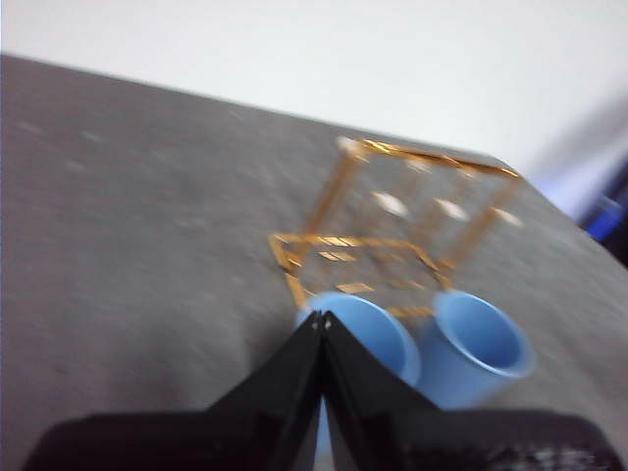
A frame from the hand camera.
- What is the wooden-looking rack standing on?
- The rack is standing on the dark grey tabletop.
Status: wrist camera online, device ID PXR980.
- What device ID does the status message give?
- The device ID is PXR980.
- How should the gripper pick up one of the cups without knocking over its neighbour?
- Grip it gently by the rim or wall and lift it slowly straight up, keeping clear of the other cup.
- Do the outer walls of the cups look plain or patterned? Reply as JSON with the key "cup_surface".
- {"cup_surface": "plain"}
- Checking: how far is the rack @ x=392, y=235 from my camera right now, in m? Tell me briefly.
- Around 0.645 metres.
